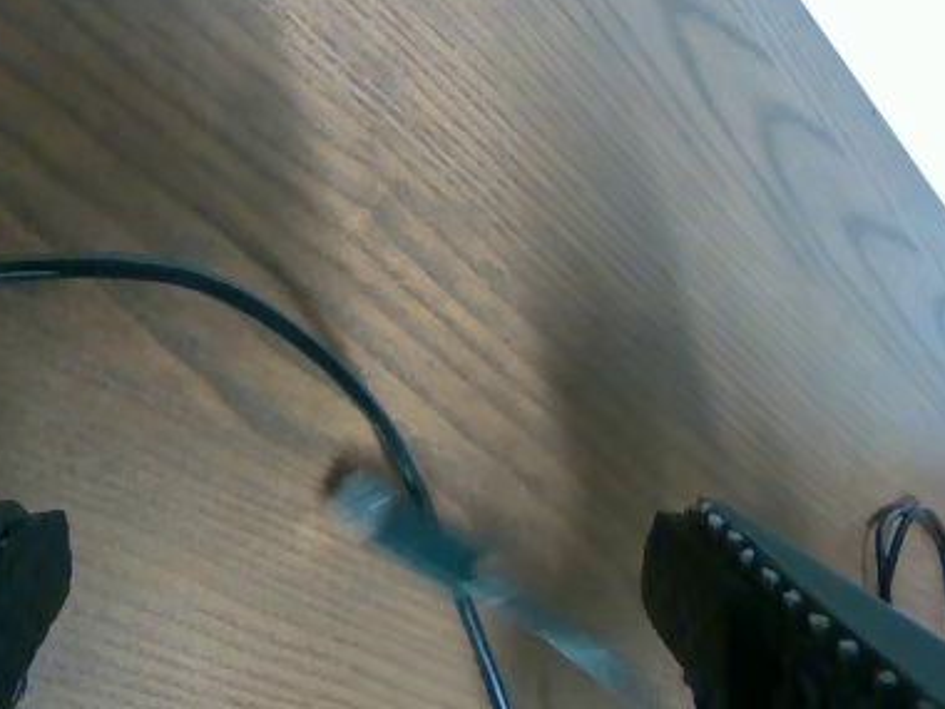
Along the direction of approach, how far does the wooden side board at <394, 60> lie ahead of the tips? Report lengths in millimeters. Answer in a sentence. For the fingertips to be even with the wooden side board at <394, 60>, the arm must advance 180 mm.
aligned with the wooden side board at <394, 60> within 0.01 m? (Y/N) N
